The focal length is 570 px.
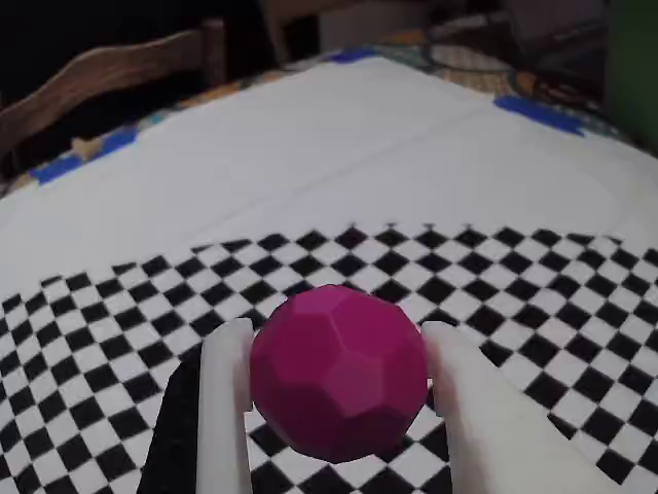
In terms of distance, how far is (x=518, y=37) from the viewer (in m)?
0.667

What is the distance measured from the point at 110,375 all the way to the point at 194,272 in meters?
0.104

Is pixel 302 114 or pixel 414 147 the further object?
pixel 302 114

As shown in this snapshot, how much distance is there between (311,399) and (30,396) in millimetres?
272

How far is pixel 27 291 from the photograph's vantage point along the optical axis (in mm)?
351

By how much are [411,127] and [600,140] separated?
19.6 cm

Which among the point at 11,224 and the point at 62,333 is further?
the point at 11,224

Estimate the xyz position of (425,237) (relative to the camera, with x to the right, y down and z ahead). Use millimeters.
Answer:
(39, -4, 398)

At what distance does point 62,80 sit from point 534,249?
561 mm

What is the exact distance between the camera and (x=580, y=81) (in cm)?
64.0

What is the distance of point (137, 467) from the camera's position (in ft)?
0.800

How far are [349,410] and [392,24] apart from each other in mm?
1532

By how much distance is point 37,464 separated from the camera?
23.5cm

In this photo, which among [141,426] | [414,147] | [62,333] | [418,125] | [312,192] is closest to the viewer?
[141,426]

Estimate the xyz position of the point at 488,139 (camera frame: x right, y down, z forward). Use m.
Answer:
(0.114, -0.099, 0.522)

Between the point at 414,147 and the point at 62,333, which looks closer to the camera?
the point at 62,333

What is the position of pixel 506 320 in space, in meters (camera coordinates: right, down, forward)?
(0.081, 0.046, 0.326)

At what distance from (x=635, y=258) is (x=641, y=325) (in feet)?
0.231

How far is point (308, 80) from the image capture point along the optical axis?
66.5cm

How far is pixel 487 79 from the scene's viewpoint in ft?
2.163

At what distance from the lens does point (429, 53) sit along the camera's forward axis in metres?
0.743

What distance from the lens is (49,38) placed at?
0.835 metres

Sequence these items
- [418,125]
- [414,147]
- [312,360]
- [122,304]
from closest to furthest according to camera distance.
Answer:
[312,360], [122,304], [414,147], [418,125]
